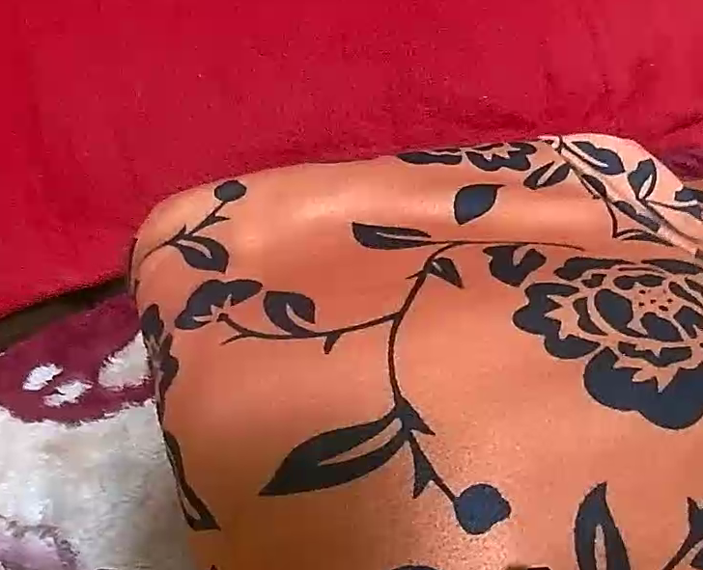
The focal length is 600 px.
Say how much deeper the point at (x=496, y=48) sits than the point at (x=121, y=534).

Behind the point at (x=121, y=534), at a greater camera distance, sits the point at (x=496, y=48), by 6.5 in.

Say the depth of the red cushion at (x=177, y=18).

The red cushion at (x=177, y=18) lies at roughly 12.2 in from the camera.

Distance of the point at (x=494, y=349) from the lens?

The estimated depth of the point at (x=494, y=349) from the camera is 5.4 in.

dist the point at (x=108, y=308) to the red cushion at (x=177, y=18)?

Straight-line distance, the point at (x=108, y=308) to the red cushion at (x=177, y=18): 6.7 in.

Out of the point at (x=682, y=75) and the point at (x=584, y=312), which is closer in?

Between the point at (x=584, y=312) and the point at (x=682, y=75), the nearer to the camera turns out to be the point at (x=584, y=312).

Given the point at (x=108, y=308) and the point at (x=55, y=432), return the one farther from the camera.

Comparing how far the point at (x=108, y=308) and the point at (x=55, y=432) are from the camera, the farther is the point at (x=108, y=308).

